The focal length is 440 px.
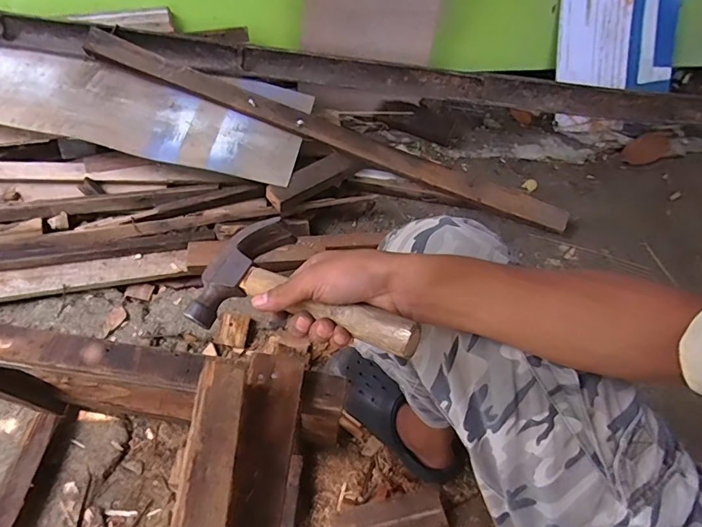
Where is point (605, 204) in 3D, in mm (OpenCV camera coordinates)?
(596, -140, 1086)

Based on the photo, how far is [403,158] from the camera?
0.99 meters

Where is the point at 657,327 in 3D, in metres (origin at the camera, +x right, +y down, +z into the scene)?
(0.227, 0.047, 0.345)

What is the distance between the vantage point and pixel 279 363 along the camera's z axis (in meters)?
0.51

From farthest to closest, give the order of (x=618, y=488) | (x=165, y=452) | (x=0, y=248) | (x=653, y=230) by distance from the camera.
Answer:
(x=653, y=230), (x=0, y=248), (x=165, y=452), (x=618, y=488)

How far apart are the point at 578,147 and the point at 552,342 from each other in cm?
102.5

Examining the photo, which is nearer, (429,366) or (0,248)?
(429,366)

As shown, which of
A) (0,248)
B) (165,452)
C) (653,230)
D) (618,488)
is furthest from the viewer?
(653,230)

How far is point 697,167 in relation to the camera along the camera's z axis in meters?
1.21

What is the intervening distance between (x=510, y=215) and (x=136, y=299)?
0.84 meters

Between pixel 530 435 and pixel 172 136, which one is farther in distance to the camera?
pixel 172 136

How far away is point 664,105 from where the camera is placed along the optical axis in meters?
1.22

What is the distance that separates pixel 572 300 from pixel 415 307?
0.393ft

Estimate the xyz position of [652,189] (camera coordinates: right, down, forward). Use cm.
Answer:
(74.9, -18.5, 115.8)

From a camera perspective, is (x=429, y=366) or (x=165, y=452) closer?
(x=429, y=366)

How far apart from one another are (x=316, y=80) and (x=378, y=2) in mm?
219

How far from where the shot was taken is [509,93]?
111.7cm

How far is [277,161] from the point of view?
974 millimetres

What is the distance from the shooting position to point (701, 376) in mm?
317

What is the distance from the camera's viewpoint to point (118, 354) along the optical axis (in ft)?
1.69

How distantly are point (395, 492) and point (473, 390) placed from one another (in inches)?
17.08

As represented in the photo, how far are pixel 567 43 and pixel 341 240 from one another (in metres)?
0.85

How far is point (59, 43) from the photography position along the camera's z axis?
0.98m
